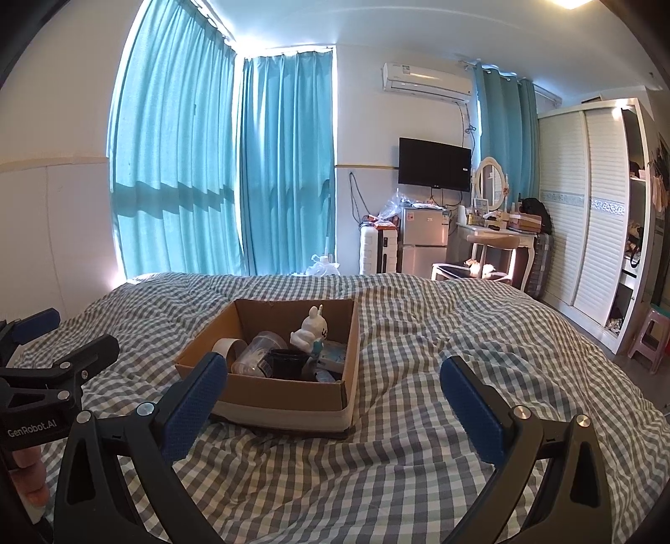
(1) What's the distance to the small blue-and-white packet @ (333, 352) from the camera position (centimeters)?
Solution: Looks like 38.6 centimeters.
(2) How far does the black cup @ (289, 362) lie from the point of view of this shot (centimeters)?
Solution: The camera is 34.9 centimeters from the black cup @ (289, 362).
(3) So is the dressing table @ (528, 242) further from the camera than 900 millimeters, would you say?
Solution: yes
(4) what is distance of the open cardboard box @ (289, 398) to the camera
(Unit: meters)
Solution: It's 0.251 meters away.
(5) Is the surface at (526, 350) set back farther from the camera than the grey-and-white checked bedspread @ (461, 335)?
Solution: no
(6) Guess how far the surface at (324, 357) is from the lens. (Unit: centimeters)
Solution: I'd say 36.5 centimeters.
